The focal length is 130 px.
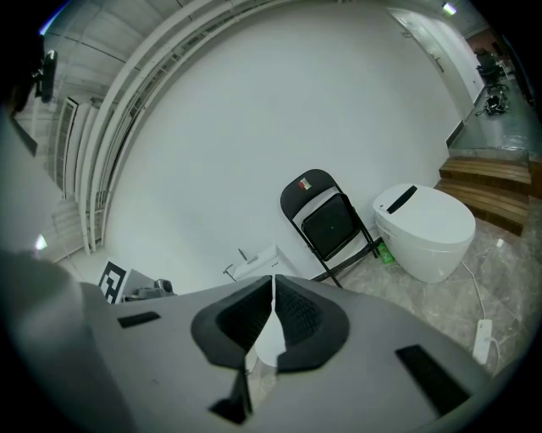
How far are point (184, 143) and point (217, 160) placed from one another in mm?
390

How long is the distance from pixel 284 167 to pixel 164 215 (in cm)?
128.9

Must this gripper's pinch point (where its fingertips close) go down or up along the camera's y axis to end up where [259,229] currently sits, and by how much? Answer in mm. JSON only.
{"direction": "down", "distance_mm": 90}

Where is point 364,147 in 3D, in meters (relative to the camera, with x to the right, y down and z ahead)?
(0.747, -0.522, 0.823)

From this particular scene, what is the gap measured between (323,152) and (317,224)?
0.544 meters

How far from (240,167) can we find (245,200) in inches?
10.14

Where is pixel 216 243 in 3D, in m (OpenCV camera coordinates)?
(-0.518, 0.297, 1.139)

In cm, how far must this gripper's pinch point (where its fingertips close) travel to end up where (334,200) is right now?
89.0

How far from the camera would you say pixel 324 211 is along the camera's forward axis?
852mm

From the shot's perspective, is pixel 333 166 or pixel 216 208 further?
pixel 216 208

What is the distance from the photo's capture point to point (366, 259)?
1028 millimetres

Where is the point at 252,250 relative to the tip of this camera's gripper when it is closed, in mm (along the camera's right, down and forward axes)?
(-160, 294, 1024)

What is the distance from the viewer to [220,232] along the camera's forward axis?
1.108m

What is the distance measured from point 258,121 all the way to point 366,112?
2.929 feet

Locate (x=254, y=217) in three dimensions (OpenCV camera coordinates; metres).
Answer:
(-0.137, 0.041, 1.050)

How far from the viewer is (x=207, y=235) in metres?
1.128

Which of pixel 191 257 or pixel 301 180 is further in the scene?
pixel 191 257

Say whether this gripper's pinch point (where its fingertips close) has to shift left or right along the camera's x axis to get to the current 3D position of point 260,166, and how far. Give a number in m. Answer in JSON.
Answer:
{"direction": "left", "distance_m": 0.074}

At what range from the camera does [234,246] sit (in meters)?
1.129

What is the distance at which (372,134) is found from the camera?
783mm

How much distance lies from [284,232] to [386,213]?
0.765 meters

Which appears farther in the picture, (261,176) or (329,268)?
(329,268)

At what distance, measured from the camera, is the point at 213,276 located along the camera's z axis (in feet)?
4.031

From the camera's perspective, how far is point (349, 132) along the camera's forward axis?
0.808 meters

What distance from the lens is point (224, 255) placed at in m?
1.160
